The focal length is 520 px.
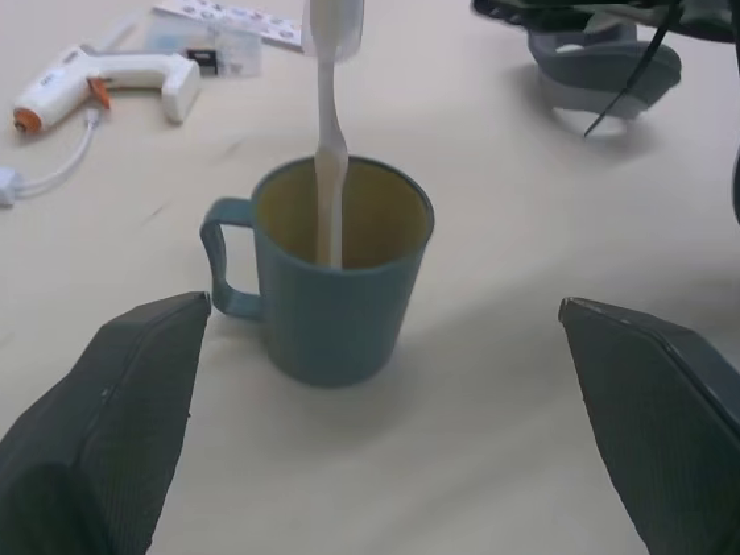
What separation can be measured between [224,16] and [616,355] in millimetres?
593

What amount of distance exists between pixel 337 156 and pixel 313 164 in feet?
0.065

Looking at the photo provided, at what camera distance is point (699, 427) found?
0.214 ft

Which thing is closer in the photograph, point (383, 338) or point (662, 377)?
point (662, 377)

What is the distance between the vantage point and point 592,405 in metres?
0.090

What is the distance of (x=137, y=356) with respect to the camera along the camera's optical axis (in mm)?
68

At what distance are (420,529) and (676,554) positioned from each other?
16.7 cm

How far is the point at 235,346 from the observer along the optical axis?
0.272m

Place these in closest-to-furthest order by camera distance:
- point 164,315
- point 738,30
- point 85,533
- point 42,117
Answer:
point 85,533, point 164,315, point 738,30, point 42,117

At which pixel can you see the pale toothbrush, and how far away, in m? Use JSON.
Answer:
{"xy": [329, 135], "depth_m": 0.217}

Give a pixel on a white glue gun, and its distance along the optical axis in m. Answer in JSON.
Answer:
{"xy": [103, 79], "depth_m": 0.405}

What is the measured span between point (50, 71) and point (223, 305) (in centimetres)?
28.3

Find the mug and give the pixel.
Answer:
(333, 285)

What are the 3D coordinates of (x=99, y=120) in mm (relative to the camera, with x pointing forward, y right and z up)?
(407, -216, 126)

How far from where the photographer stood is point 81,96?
396 mm

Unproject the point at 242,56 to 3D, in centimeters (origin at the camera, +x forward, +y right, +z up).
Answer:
(48.4, -12.0, 20.9)

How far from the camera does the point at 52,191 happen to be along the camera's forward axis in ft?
1.133

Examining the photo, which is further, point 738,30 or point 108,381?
point 738,30

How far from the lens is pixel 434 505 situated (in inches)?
8.94

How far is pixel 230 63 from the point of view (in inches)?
18.64
